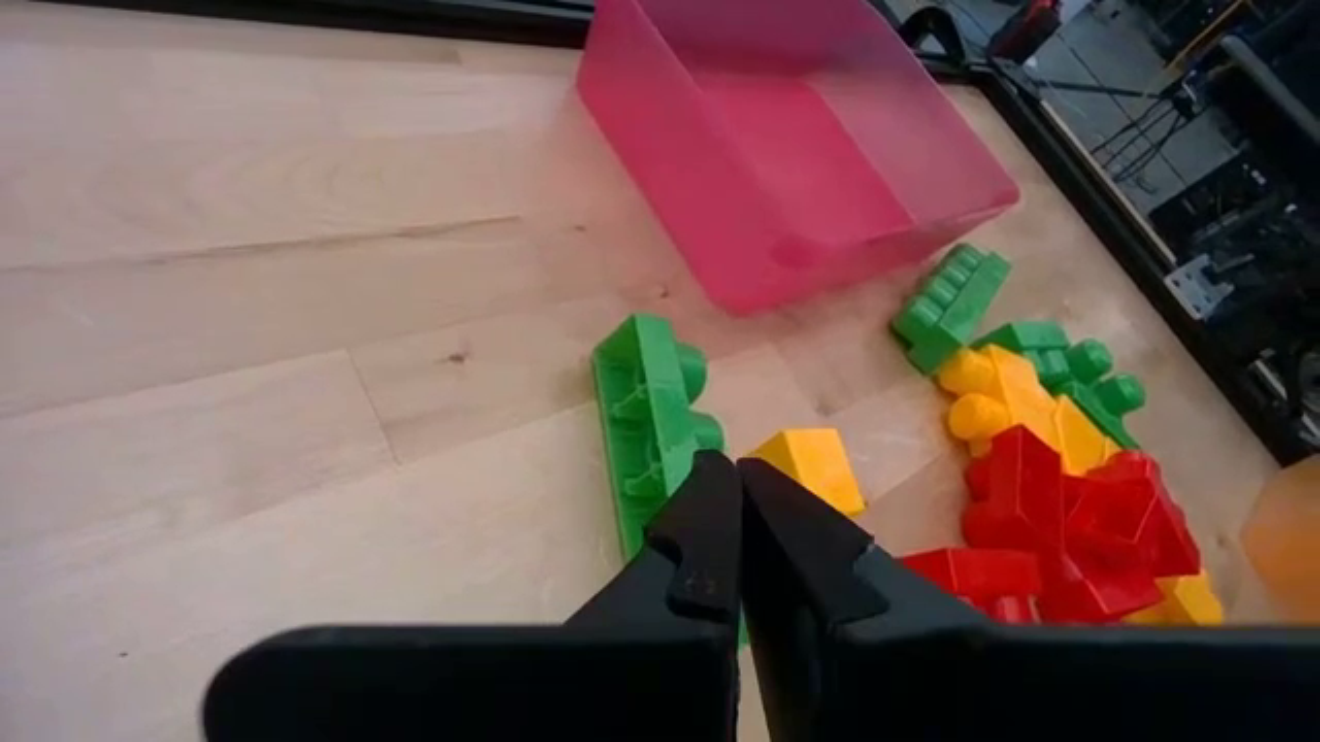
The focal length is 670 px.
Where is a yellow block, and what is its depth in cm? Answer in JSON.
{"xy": [805, 452], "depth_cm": 26.9}
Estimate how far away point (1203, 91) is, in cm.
106.5
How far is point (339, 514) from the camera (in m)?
0.204
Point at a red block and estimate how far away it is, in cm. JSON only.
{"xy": [1015, 475], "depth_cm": 32.7}
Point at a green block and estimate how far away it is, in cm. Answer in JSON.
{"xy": [937, 320], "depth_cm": 38.0}
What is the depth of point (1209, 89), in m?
1.053
